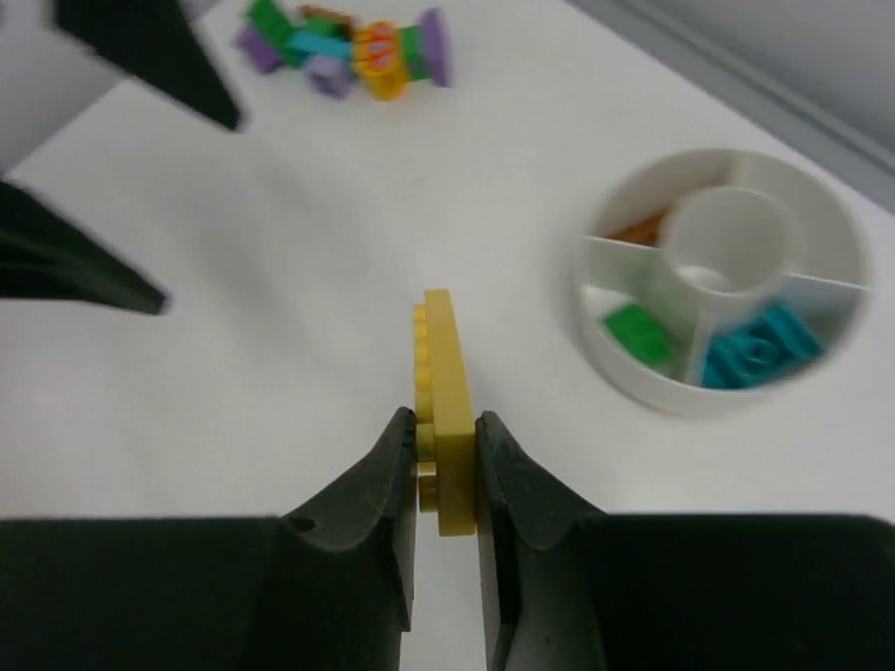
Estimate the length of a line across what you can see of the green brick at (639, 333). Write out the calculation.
Real size ~ 4.5 cm
Edge pixels: (615, 309), (668, 361)
Size in the image = sqrt((668 - 615)**2 + (361 - 309)**2) = 74 px
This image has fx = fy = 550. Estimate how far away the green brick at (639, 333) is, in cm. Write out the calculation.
Depth = focal length * real size / size in the image = 550 * 4.5 / 74 = 33.4 cm
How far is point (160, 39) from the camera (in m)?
0.21
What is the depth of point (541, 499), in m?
0.09
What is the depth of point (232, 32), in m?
0.57
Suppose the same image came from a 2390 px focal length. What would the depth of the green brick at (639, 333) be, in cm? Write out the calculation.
Depth = focal length * real size / size in the image = 2390 * 4.5 / 74 = 145.3 cm
